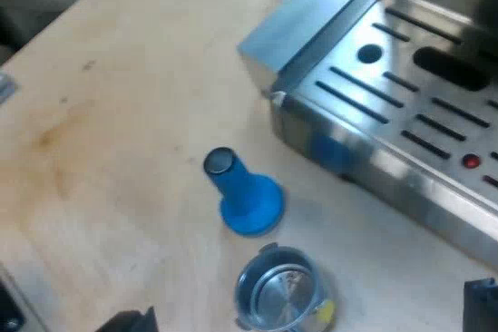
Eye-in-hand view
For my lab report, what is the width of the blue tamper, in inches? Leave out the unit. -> 1.7
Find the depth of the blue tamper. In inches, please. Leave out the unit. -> 15.4
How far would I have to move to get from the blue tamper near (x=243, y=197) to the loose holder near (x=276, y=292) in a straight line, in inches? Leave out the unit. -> 2.8
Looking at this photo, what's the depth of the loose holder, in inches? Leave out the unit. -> 14.7
